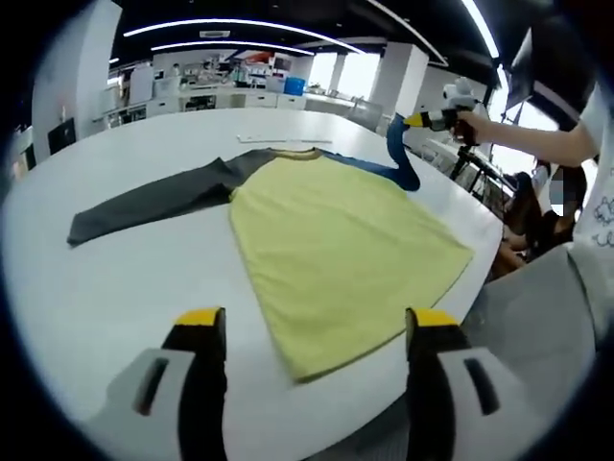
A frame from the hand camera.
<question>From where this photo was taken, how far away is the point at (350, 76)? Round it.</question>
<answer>484 cm</answer>
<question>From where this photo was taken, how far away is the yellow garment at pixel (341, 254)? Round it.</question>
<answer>24 cm</answer>
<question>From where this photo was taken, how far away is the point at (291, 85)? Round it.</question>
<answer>235 cm</answer>
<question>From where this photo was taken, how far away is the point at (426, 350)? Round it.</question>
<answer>6 cm</answer>
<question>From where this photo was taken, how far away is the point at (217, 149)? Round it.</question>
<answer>42 cm</answer>
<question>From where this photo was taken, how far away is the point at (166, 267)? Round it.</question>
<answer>17 cm</answer>
